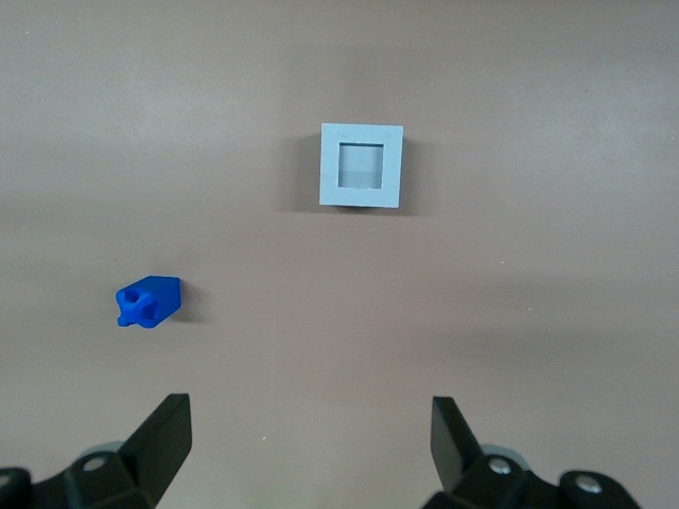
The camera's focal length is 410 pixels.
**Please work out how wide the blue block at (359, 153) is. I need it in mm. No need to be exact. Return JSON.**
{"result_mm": 89}

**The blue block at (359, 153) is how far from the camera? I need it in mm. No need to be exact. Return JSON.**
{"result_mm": 466}

